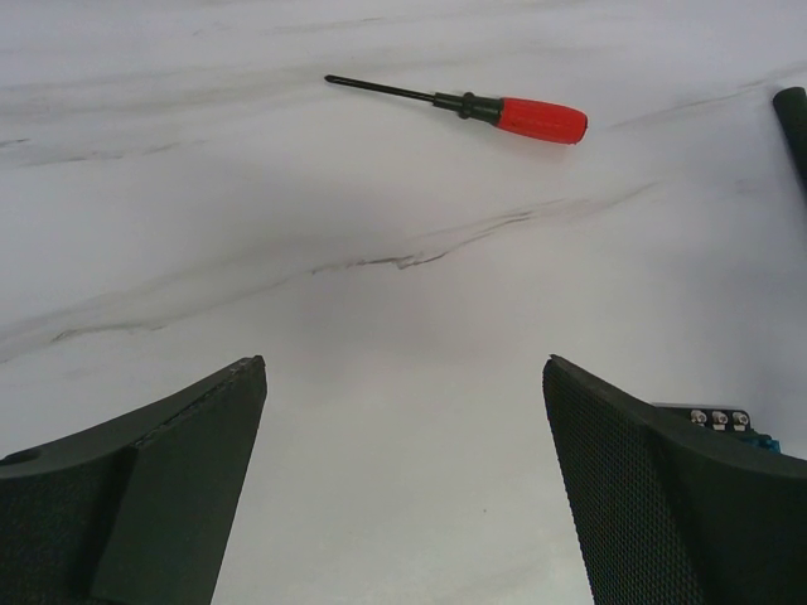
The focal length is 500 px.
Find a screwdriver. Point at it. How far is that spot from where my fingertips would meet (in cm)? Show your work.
Where the fingertips would meet: at (382, 364), depth ~ 15.0 cm
Screwdriver: at (542, 120), depth ~ 30.8 cm
Ahead = object depth - fingertip depth = 30.8 - 15.0 = 15.8 cm
Right of the fingertips ~ 9.4 cm
Down from the fingertips ~ -13.4 cm
Distance = sqrt(ahead**2 + right**2 + down**2) = sqrt(15.8**2 + 9.4**2 + (-13.4)**2) = 22.7 cm
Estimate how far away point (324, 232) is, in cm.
27.8
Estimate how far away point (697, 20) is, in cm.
38.7
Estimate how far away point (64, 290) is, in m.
0.242
